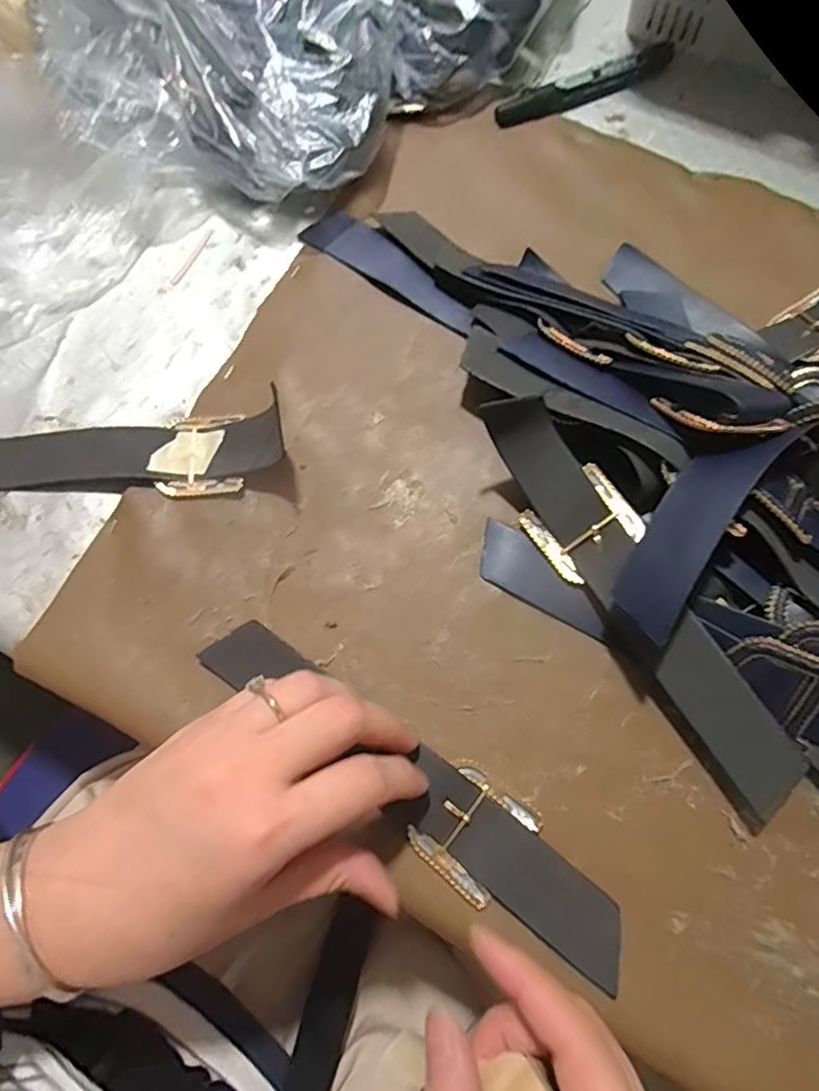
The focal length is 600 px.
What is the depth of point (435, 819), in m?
0.275
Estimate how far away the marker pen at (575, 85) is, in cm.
40.1
